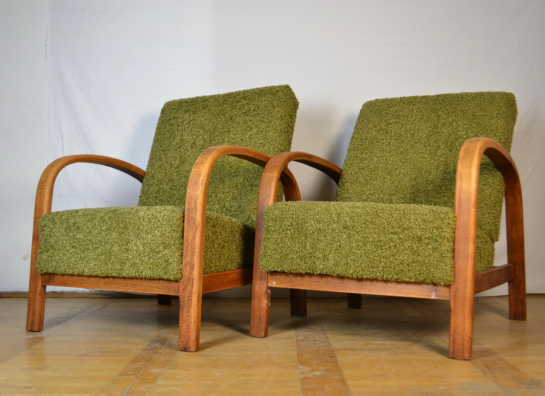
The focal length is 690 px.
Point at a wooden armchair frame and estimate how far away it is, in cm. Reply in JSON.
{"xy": [418, 290], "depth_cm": 191.9}
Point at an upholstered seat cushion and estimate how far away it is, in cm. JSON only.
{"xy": [365, 240], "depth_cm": 193.5}
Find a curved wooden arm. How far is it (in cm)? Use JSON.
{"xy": [470, 240], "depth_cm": 187.1}
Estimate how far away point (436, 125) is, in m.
2.550
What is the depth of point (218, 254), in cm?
208.3
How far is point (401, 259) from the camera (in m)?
1.900
